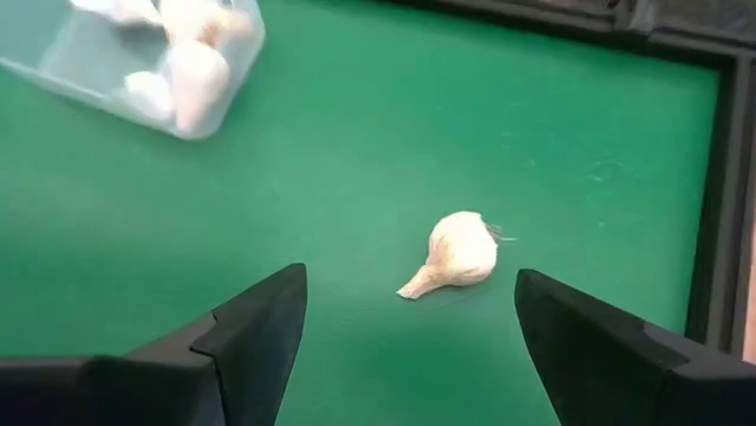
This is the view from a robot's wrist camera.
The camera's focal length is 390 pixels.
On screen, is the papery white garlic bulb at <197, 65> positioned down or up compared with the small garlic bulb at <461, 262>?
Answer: up
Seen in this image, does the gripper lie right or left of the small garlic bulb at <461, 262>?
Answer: left
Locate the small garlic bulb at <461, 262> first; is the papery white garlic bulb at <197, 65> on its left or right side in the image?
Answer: left
